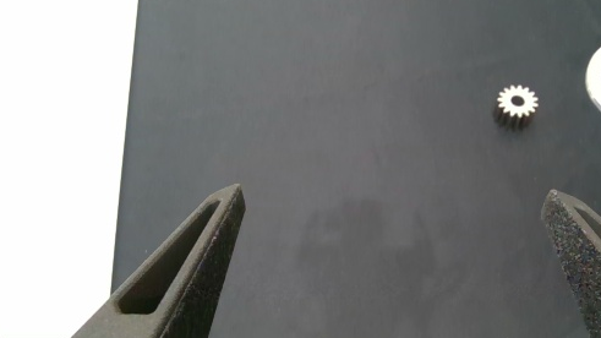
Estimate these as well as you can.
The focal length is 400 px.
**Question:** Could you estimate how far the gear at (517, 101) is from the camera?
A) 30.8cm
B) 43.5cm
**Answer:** B

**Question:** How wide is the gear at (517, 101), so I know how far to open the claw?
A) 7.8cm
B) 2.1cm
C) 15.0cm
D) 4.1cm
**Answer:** D

